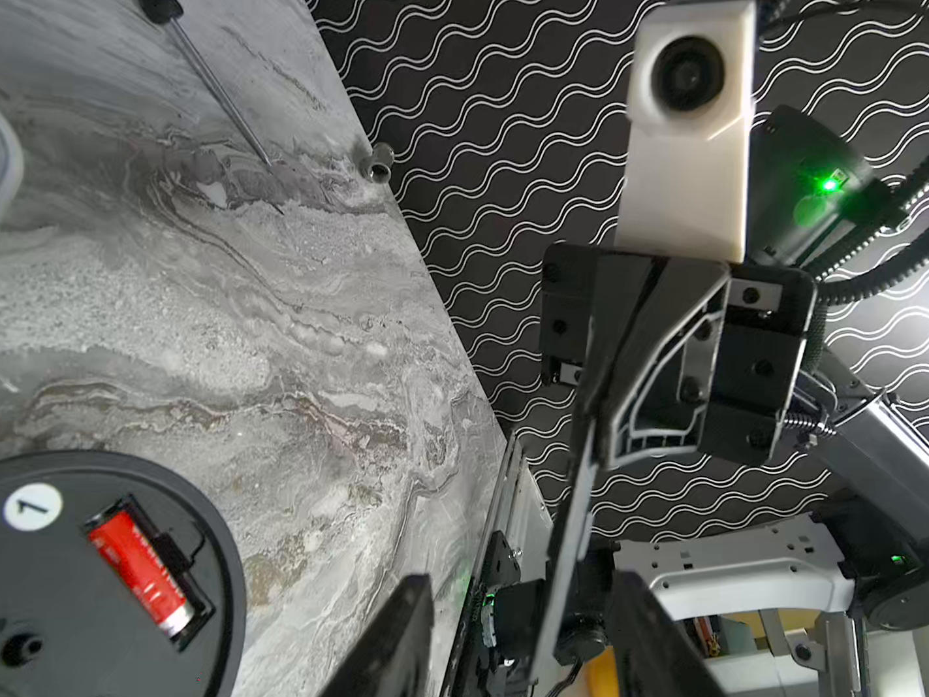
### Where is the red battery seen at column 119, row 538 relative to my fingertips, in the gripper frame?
left by 14.3 centimetres, down by 3.7 centimetres, forward by 4.7 centimetres

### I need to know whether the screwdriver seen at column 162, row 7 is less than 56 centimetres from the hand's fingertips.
yes

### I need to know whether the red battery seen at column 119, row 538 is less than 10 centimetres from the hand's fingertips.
no

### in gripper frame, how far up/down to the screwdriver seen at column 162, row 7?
up by 14.9 centimetres

